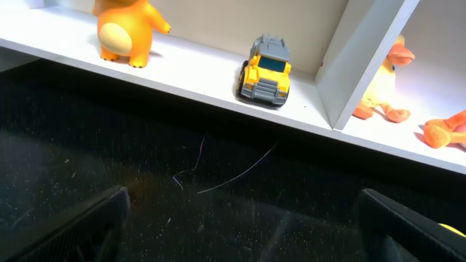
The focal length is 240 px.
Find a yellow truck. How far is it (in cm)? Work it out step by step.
Position in the image: (264, 77)
Opposite edges: (260, 100), (275, 37)
Size in pixels = sqrt((275 - 260)^2 + (100 - 37)^2) = 65 px
Physical size ≈ 8.0 cm
Distance = focal length * physical size / size in pixels = 240 * 8.0 / 65 = 29.5 cm
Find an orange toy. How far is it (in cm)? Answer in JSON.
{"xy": [129, 17], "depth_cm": 28.6}
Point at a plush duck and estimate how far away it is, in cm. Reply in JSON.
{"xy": [379, 93], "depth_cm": 33.8}
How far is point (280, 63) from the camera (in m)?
0.27
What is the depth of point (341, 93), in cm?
30.6
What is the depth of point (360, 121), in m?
0.34
